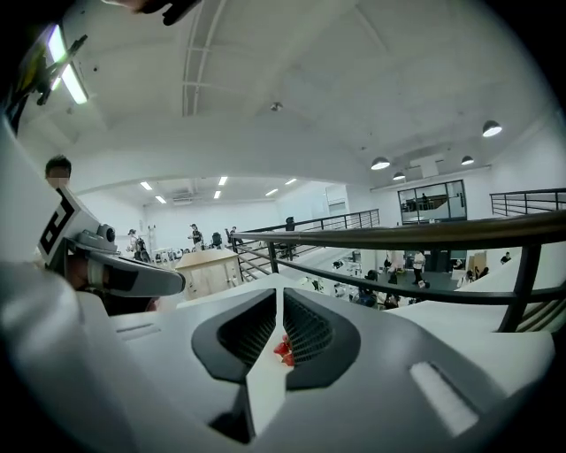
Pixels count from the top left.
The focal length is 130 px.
(1) The point at (380, 180) and the point at (323, 136): which one is nearer to the camera?
A) the point at (323, 136)
B) the point at (380, 180)
Solution: A)
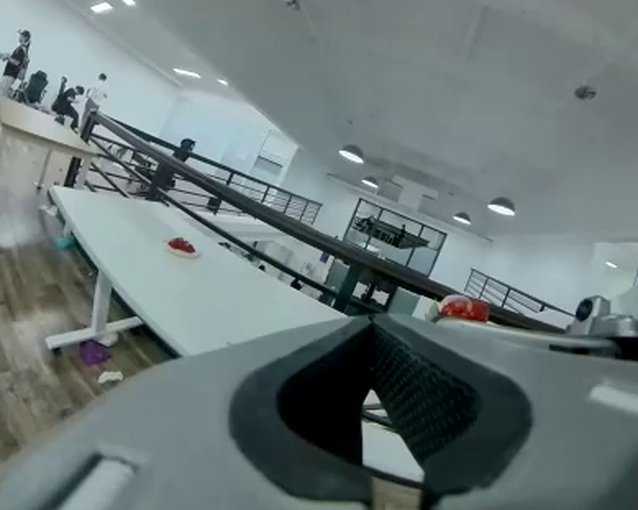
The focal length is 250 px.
(2) The point at (300, 127) and the point at (555, 84): which one is nearer to the camera?
A) the point at (555, 84)
B) the point at (300, 127)
Solution: A)
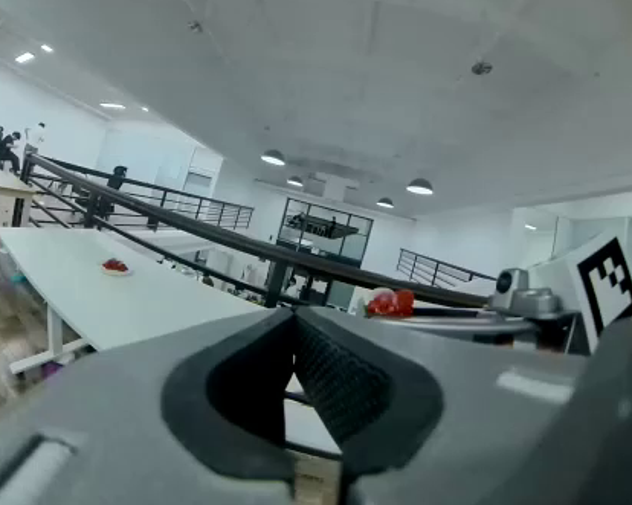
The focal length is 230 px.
(3) The point at (101, 75) and the point at (211, 92): which one is nearer to the camera?
A) the point at (101, 75)
B) the point at (211, 92)
Solution: A)
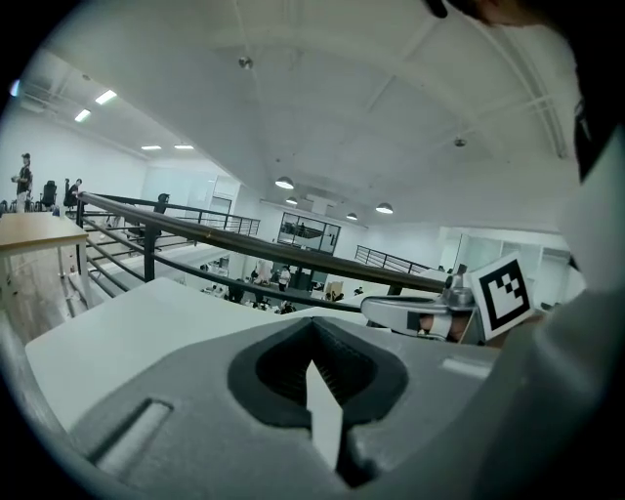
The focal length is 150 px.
(4) The point at (239, 128) and the point at (323, 157): which one is nearer to the camera?
A) the point at (323, 157)
B) the point at (239, 128)
Solution: B)
